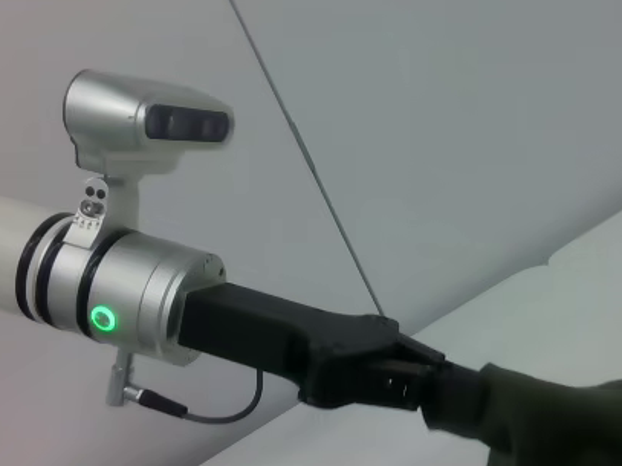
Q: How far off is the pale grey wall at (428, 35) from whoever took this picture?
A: Close to 33.7 inches.
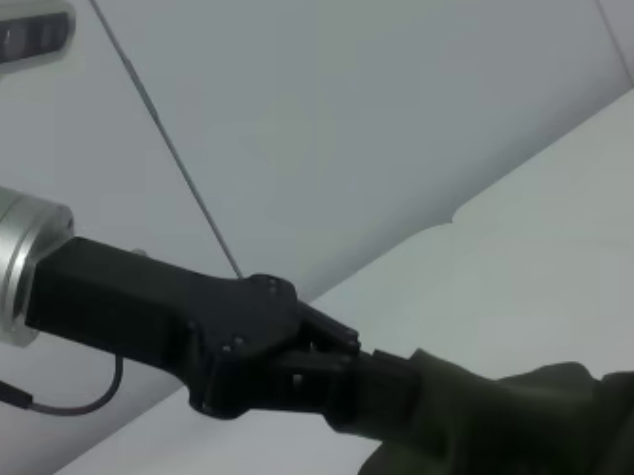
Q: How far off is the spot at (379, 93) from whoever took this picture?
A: Close to 35.5 inches.
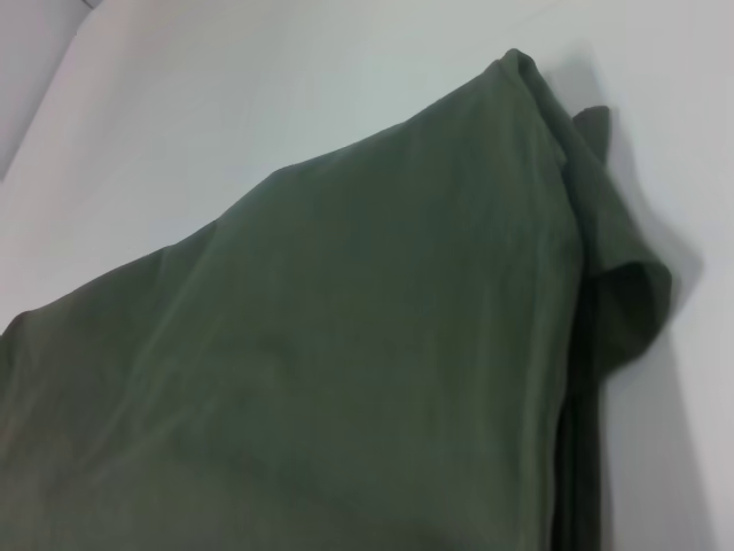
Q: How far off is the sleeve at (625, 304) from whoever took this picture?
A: Close to 9.4 inches.
